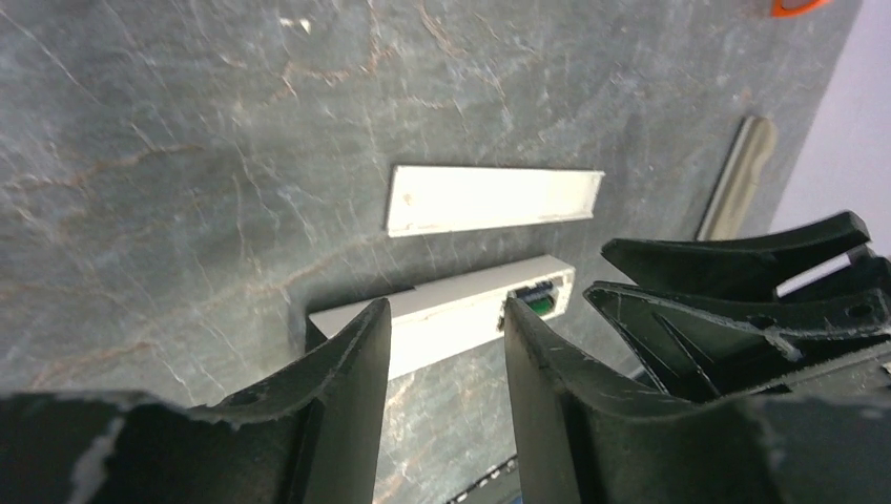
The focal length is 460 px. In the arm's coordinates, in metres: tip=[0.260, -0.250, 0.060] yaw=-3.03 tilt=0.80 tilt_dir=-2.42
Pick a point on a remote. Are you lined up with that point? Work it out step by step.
Remote: at (442, 320)
Going straight down, the gripper lands at: (365, 256)
Offset right in the image ~ 0.022 m
Offset up in the image ~ -0.030 m
Image right, in the arm's axes = (cos(yaw), sin(yaw)) = (cos(-3.03), sin(-3.03)) = (-0.994, -0.111)
Image up, in the arm's axes = (-sin(yaw), cos(yaw)) = (0.111, -0.994)
Move = offset right * image right + offset up * image up = 0.022 * (-0.994, -0.111) + (-0.030) * (0.111, -0.994) = (-0.025, 0.027) m
Goal = tip + move = (0.260, -0.250) + (-0.025, 0.027) = (0.235, -0.223) m
Distance to move = sqrt((-0.025)**2 + 0.027**2) = 0.037 m
Lined up (within 0.02 m)? 0.037 >= 0.02, so no
